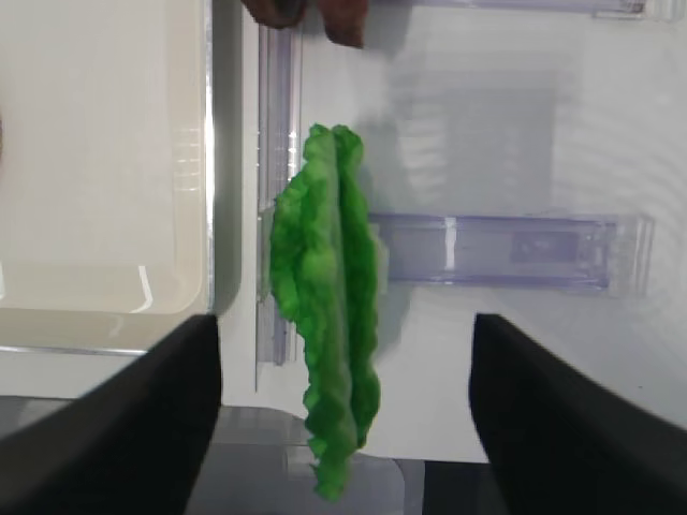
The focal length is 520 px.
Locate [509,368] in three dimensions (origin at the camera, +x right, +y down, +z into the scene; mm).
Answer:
(30, 24, 97)

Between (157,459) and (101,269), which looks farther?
(101,269)

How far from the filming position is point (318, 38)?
0.232 m

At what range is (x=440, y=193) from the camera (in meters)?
0.246

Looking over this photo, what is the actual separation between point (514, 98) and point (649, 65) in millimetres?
60

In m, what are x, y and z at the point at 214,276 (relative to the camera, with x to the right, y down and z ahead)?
(-0.061, 0.016, 0.242)

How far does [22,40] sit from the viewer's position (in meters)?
0.232

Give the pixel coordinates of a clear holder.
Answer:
[506, 249]

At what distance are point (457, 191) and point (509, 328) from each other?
0.471 ft

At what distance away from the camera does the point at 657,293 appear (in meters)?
0.254

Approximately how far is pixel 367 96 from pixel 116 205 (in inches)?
5.02

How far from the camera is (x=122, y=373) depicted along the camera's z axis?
91mm

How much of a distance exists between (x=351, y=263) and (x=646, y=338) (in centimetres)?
18.7

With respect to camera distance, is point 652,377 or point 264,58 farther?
point 652,377

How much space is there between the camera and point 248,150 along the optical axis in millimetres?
242

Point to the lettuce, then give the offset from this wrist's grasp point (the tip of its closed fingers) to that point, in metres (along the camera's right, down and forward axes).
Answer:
(327, 322), offset (-0.004, -0.006, 0.003)

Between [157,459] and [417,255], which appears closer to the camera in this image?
[157,459]

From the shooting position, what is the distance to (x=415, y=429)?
27.3 centimetres

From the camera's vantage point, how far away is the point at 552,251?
0.251 metres
